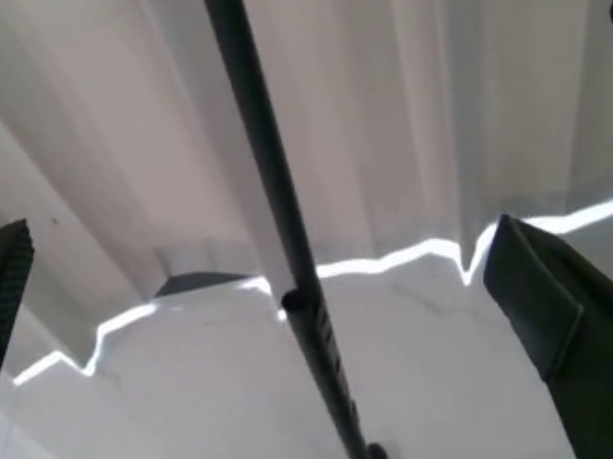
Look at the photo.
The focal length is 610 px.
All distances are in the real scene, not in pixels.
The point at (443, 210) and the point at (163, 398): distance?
About 0.79 meters.

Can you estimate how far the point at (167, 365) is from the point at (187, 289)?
About 0.22 meters.

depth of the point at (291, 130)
About 1.24 meters.

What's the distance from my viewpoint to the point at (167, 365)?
About 1.44 meters.

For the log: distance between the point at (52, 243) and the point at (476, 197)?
About 0.99 meters.

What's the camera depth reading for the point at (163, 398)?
About 1.38 meters.

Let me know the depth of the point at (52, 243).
About 1.35 meters.

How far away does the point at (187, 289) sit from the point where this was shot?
About 1.57 meters.

